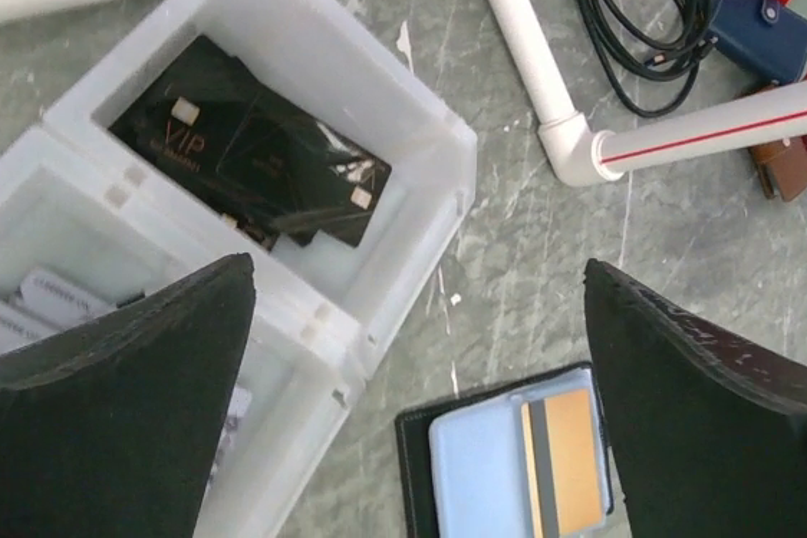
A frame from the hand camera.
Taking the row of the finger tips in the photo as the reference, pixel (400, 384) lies below it.
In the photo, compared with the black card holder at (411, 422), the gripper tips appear higher.
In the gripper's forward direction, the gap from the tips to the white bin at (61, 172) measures 2 inches.
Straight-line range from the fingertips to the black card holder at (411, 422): 9 inches.
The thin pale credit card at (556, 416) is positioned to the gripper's right.
